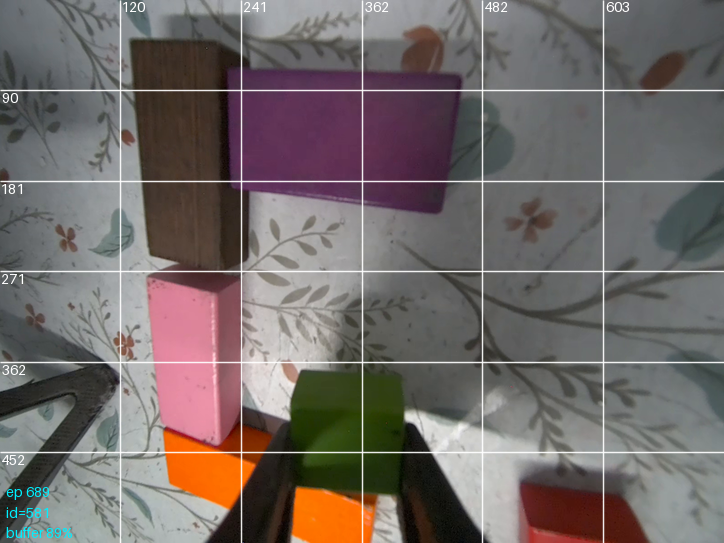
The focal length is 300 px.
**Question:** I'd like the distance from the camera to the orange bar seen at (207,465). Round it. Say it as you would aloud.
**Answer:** twelve centimetres

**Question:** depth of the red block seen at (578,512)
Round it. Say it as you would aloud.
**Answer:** nine centimetres

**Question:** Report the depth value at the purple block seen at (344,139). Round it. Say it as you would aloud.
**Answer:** seven centimetres

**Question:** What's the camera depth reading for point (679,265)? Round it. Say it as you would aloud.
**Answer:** eight centimetres

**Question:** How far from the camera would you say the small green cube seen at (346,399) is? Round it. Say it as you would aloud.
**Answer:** eight centimetres

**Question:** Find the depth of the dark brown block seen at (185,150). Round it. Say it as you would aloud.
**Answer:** nine centimetres

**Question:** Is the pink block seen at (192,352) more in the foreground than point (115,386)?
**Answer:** yes

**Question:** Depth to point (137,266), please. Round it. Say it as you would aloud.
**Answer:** twelve centimetres

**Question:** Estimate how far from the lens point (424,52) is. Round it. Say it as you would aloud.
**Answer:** eight centimetres

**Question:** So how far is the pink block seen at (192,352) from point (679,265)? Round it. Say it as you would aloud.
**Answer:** fourteen centimetres

